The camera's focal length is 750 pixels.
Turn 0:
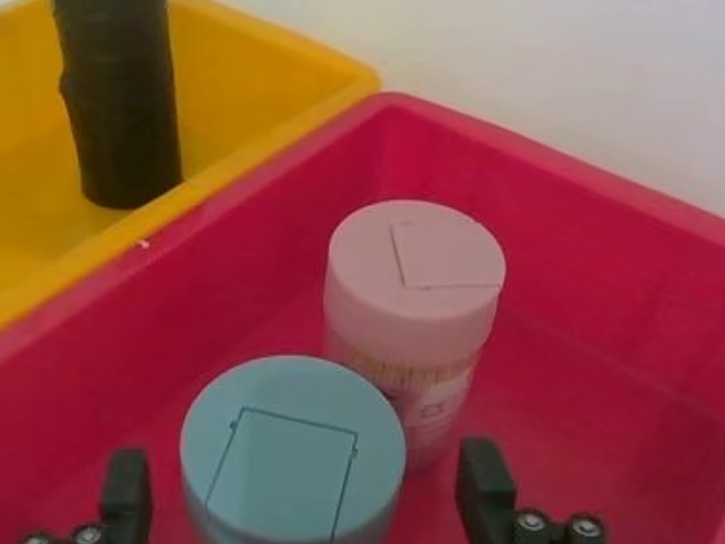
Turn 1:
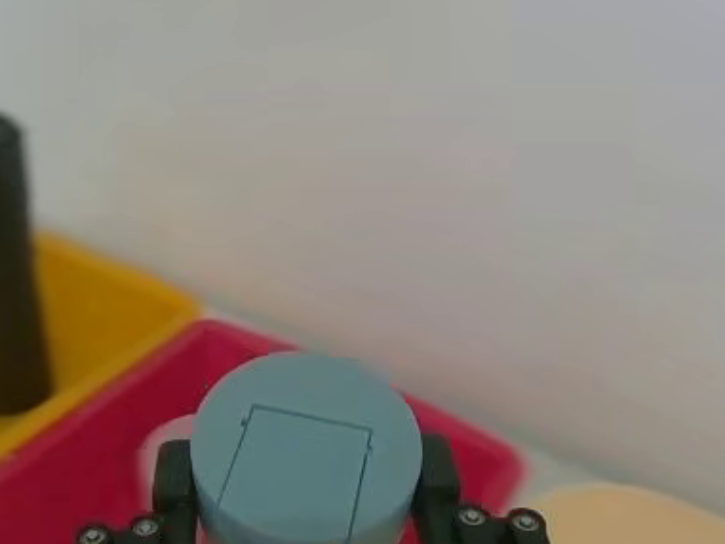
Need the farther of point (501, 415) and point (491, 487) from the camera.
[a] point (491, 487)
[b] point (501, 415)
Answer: b
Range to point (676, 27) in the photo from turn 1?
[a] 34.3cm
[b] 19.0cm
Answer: a
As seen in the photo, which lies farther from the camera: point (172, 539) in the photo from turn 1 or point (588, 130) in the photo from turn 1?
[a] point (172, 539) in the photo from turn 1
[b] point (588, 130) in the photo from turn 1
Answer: b
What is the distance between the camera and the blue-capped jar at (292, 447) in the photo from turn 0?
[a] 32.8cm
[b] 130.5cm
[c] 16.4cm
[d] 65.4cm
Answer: c
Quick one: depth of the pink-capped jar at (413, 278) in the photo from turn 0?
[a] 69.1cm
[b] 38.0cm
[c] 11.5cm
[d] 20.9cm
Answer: d
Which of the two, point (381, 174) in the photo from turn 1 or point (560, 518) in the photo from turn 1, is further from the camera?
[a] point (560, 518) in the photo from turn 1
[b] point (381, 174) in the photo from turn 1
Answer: b
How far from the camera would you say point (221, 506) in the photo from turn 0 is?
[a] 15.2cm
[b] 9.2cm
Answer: a
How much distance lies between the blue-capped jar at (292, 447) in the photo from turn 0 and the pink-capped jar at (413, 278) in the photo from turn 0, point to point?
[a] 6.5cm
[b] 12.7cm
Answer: a
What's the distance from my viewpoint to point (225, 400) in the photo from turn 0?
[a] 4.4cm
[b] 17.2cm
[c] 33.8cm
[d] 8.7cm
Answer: b
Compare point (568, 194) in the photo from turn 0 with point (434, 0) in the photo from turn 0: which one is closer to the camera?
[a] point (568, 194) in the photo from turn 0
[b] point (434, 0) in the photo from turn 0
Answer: a
